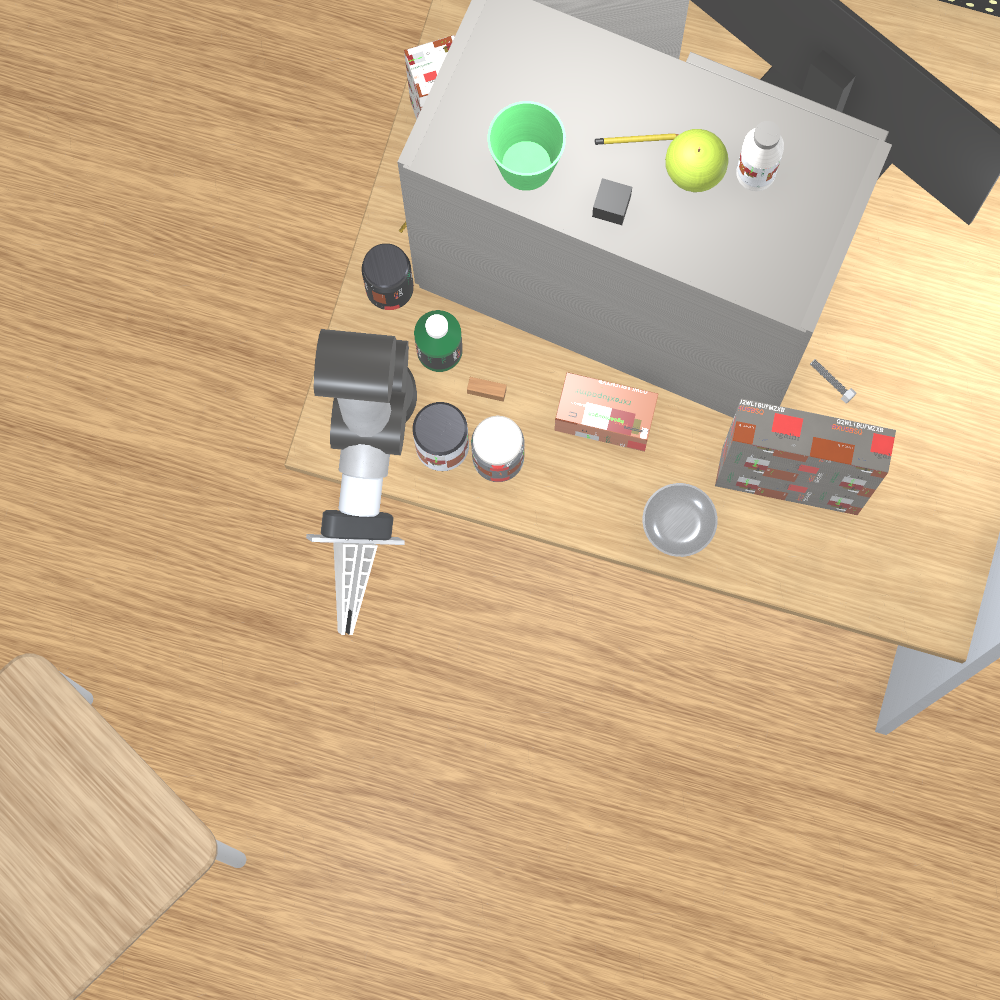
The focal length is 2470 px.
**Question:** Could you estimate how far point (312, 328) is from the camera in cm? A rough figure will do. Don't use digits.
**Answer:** four hundred thirty-four centimetres

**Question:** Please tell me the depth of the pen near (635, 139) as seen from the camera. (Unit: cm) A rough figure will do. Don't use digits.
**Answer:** two hundred ninety-five centimetres

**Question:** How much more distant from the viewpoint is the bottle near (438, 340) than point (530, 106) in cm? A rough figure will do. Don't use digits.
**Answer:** forty-six centimetres

